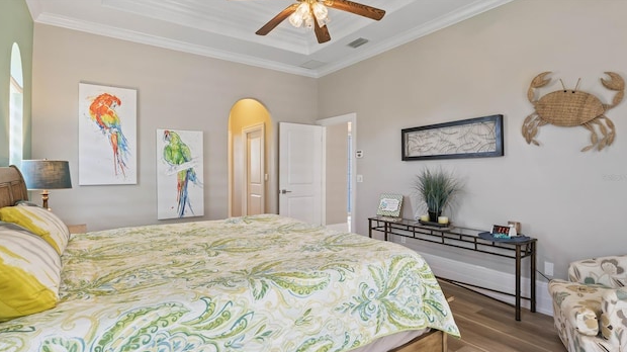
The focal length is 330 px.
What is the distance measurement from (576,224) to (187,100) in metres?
4.46

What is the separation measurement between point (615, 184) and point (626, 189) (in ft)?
0.24

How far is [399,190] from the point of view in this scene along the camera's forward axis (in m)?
4.19

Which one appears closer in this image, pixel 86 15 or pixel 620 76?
pixel 620 76

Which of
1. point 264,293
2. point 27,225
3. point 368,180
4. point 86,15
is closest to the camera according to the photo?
point 264,293

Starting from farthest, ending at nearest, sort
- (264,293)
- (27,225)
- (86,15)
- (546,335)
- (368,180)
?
(368,180) → (86,15) → (546,335) → (27,225) → (264,293)

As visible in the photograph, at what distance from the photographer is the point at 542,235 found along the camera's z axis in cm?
291

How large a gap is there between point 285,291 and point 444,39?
3.43m

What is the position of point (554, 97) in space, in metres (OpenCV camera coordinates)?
(2.04, -0.66, 2.78)

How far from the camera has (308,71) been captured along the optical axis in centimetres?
545

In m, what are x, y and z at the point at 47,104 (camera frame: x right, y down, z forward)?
(-2.92, -0.78, 3.57)

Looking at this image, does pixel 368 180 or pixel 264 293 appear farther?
pixel 368 180

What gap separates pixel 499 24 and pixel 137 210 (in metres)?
4.53

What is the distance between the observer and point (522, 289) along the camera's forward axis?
9.88 ft

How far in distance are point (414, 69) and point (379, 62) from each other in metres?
0.62

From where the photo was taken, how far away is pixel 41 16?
138 inches

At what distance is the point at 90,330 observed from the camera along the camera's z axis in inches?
40.9

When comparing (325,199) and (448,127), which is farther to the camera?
(325,199)

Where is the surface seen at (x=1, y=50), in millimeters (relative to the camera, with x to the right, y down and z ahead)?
(-2104, -849, 2196)

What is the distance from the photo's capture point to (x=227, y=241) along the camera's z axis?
2190 mm

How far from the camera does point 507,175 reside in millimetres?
3151

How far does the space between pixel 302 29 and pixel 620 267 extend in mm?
3995

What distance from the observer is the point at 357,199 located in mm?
4842
